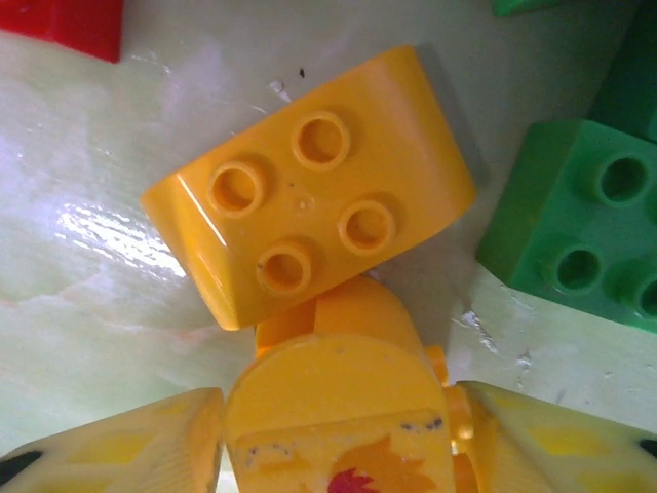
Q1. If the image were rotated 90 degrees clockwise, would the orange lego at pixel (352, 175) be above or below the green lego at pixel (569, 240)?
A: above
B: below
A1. A: above

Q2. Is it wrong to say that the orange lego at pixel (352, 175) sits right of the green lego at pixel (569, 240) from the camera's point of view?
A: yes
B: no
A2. A: yes

